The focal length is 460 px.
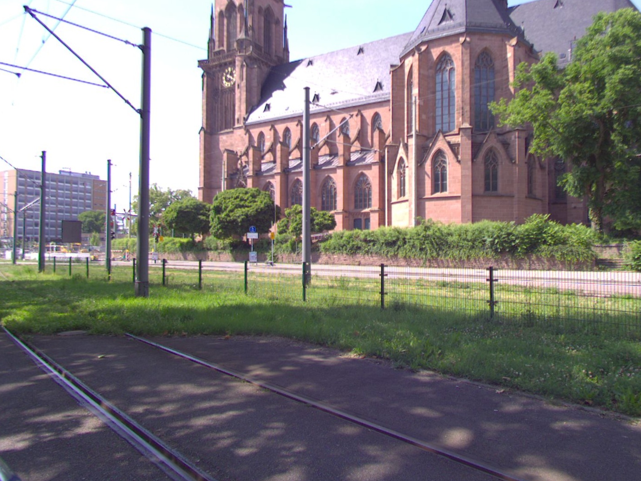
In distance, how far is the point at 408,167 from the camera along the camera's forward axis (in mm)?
41769

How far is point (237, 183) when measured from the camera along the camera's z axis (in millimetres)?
68453

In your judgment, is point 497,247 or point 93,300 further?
point 497,247

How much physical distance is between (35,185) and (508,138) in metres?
36.1

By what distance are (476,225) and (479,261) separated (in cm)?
244

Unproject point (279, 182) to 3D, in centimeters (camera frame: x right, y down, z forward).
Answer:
(-554, -759, 6294)

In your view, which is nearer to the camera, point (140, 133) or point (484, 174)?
point (140, 133)

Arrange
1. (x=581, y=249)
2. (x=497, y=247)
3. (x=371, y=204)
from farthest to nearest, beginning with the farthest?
(x=371, y=204) > (x=497, y=247) > (x=581, y=249)

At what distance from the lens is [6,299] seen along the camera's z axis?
1418 cm

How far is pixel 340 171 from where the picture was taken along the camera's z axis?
57.6 meters

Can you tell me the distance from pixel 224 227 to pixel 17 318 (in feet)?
129

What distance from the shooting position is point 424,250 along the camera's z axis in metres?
34.4

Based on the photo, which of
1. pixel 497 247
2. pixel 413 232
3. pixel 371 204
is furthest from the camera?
pixel 371 204

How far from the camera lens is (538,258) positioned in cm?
2842

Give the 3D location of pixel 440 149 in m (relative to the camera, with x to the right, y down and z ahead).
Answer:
(10.76, -7.96, 40.47)

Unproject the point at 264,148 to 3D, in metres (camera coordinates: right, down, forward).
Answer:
(-8.44, -13.77, 71.33)

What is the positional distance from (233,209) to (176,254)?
16041 mm

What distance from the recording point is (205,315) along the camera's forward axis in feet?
32.3

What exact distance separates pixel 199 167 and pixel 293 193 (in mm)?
23589

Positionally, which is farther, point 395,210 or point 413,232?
point 395,210

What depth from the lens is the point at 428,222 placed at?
117 ft

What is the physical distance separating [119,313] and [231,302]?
2.97 m

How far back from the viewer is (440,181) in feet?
133
